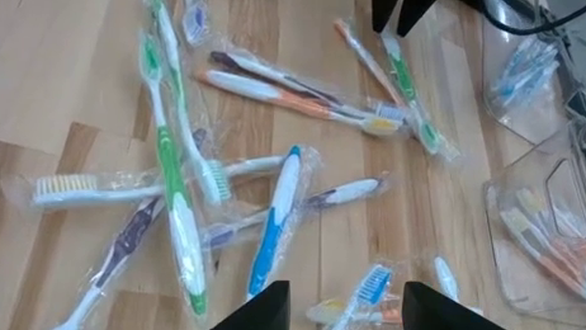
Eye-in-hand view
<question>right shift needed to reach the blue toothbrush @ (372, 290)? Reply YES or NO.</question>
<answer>YES</answer>
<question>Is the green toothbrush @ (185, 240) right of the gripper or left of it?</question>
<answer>left</answer>
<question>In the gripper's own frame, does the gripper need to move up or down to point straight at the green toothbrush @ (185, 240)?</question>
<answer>down</answer>
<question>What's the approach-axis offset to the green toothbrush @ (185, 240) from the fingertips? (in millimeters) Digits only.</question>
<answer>118</answer>
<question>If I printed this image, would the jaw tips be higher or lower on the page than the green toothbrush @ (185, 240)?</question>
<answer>lower</answer>
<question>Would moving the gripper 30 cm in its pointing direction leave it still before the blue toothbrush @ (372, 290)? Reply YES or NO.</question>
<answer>NO</answer>
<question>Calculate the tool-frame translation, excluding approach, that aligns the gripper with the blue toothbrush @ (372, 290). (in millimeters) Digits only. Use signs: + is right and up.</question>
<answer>33, -83</answer>
